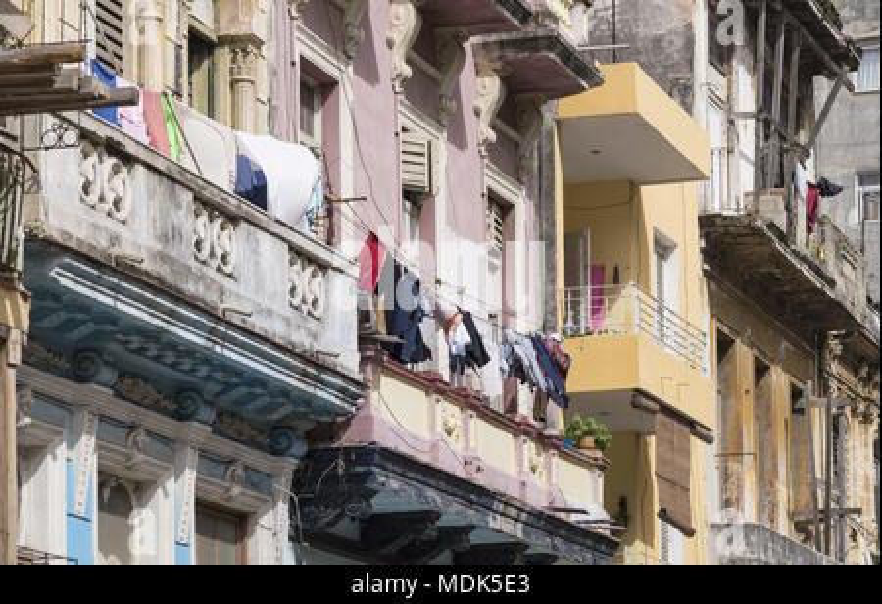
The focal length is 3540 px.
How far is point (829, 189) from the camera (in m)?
44.98
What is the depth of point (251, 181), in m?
24.33
